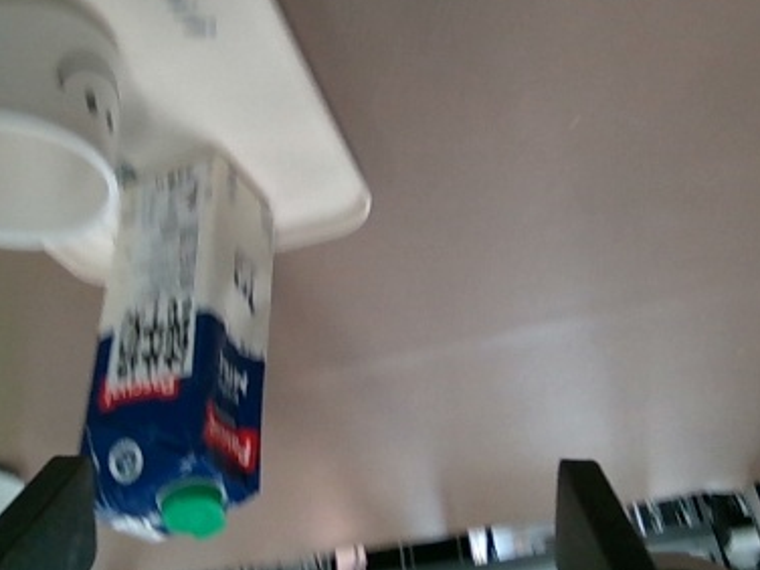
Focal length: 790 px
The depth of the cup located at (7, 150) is 372 millimetres.
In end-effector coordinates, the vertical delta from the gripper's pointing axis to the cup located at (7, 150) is 70 millimetres up.
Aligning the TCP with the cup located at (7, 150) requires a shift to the left.
